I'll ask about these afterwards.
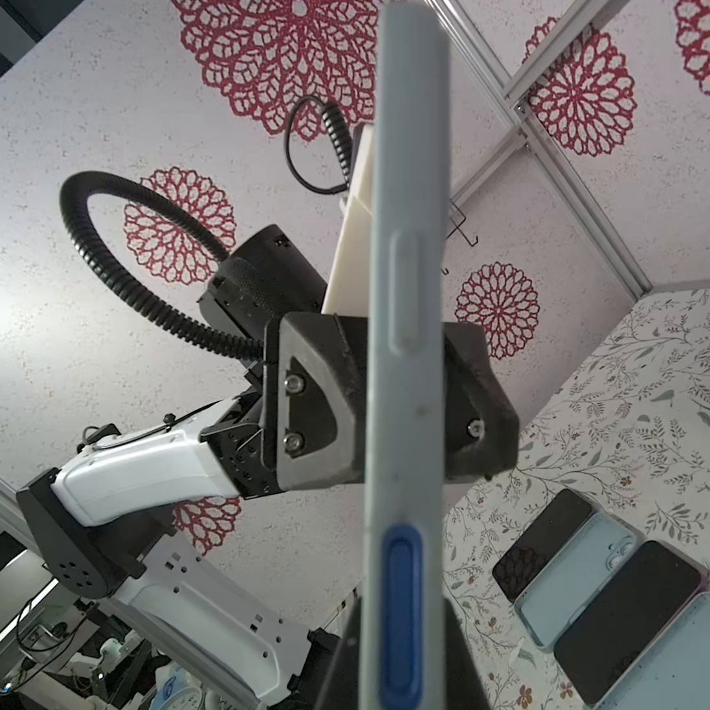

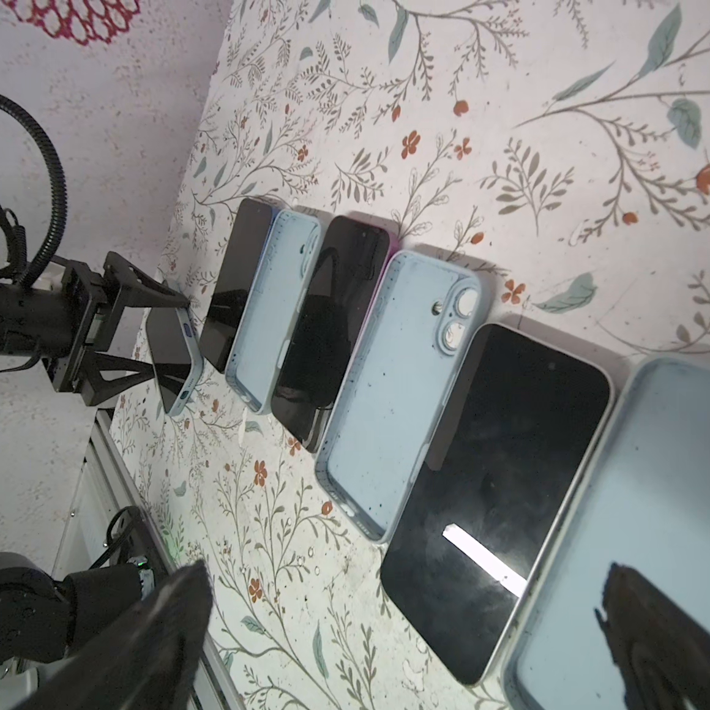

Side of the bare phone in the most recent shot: right.
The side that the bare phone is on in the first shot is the right.
